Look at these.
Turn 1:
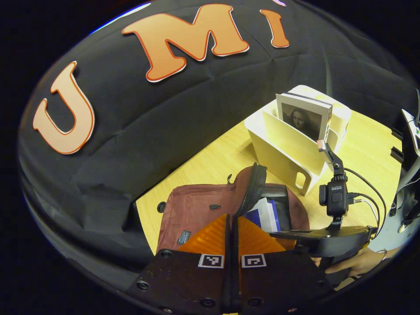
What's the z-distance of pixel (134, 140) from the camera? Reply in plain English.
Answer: The z-distance from the camera to pixel (134, 140) is 39.4 cm.
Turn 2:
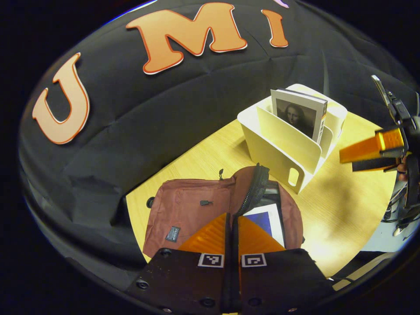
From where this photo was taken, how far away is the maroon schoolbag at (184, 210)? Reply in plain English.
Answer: The distance between the camera and the maroon schoolbag at (184, 210) comes out to 33.3 cm.
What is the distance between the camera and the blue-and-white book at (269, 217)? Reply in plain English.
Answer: The camera is separated from the blue-and-white book at (269, 217) by 27.9 cm.
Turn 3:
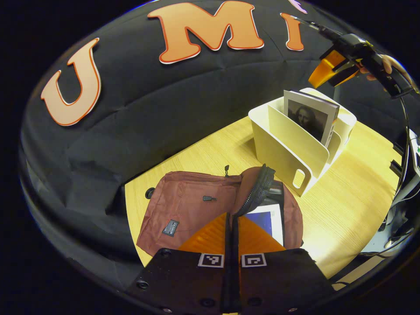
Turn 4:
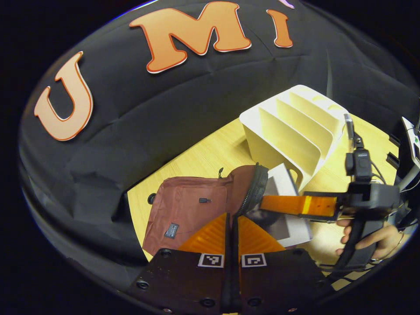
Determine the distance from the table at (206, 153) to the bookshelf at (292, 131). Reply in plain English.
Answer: In the real scene, the table at (206, 153) and the bookshelf at (292, 131) are separated by 34.7 cm, point to point.
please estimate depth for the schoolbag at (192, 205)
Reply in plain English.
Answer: The schoolbag at (192, 205) appears at a camera distance of 34.5 cm.
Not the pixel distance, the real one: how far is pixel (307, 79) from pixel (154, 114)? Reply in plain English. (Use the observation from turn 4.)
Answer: Taking depth into account, pixel (307, 79) and pixel (154, 114) are 89.0 cm apart.
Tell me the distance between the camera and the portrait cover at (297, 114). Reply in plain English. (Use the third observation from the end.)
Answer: The distance from the camera to the portrait cover at (297, 114) is 29.3 cm.
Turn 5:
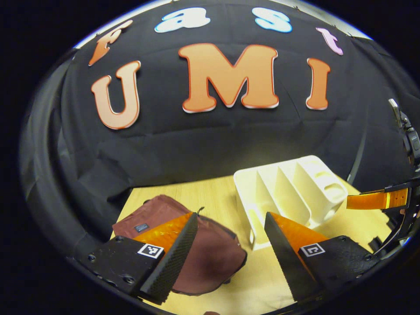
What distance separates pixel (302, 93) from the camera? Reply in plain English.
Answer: Relative to the camera, pixel (302, 93) sits at a depth of 39.6 cm.
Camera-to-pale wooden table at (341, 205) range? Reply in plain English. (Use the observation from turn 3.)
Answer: From the look of it, the pale wooden table at (341, 205) is 24.1 cm from the camera.
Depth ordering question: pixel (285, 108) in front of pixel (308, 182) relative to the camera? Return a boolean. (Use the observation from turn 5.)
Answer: False
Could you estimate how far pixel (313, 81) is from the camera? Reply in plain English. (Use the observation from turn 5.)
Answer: The image puts pixel (313, 81) at a depth of 35.6 cm.
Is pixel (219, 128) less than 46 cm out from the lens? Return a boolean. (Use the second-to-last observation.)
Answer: False
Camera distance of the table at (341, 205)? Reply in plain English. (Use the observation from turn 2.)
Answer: In camera coordinates, the table at (341, 205) has a depth of 23.7 cm.
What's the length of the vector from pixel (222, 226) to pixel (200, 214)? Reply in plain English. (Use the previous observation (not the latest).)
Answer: The actual distance between pixel (222, 226) and pixel (200, 214) is close to 24.3 cm.
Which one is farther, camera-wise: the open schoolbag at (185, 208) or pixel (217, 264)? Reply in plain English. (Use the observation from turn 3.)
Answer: From the camera's viewpoint, the farther of the open schoolbag at (185, 208) and pixel (217, 264) is the open schoolbag at (185, 208).
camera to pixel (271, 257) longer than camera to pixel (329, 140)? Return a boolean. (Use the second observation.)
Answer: False
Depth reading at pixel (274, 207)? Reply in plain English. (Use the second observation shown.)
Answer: The image puts pixel (274, 207) at a depth of 29.3 cm.
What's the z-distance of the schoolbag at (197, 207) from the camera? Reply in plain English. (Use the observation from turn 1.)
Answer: The z-distance from the camera to the schoolbag at (197, 207) is 35.4 cm.
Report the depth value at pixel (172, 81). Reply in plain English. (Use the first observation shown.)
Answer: Seen from the camera, pixel (172, 81) lies at a depth of 33.4 cm.
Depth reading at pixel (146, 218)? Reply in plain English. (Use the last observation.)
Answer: The depth of pixel (146, 218) is 40.0 cm.
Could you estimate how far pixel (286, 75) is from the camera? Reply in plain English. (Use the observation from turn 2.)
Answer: Pixel (286, 75) appears at a camera distance of 52.3 cm.
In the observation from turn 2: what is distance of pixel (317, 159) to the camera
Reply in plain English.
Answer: Pixel (317, 159) sits 28.3 cm from the camera.
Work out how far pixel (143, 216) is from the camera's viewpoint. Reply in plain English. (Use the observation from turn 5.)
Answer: The image puts pixel (143, 216) at a depth of 40.6 cm.
